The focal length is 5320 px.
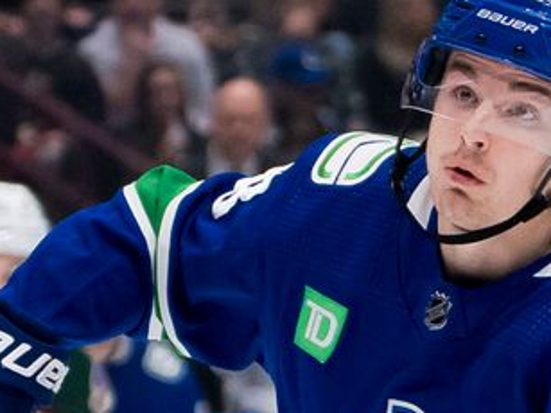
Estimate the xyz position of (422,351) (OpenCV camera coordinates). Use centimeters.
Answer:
(16, 15, 568)

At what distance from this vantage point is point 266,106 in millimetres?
12358

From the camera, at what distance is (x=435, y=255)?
227 inches

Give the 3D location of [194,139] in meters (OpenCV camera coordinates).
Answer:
(-0.19, -0.16, 12.52)

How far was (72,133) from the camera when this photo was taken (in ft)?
40.6

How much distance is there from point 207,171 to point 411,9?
117cm

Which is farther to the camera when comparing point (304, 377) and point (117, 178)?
point (117, 178)

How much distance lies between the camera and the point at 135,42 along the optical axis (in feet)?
41.9

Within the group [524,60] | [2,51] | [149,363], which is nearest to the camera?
[524,60]

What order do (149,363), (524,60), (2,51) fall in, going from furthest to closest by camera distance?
(2,51), (149,363), (524,60)

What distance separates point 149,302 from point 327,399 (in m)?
0.32

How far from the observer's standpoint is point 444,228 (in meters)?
5.71

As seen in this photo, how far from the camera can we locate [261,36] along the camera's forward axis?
41.8 ft

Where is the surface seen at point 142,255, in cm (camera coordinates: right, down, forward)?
(-15, 6, 604)

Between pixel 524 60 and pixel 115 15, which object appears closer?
pixel 524 60

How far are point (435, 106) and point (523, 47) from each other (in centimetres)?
15

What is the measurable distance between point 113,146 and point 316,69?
57cm

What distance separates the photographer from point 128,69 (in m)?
12.7

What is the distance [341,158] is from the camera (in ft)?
19.9

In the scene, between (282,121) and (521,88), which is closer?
(521,88)

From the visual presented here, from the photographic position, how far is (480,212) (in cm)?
557

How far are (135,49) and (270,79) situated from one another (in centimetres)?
40

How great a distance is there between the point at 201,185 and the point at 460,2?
25.0 inches
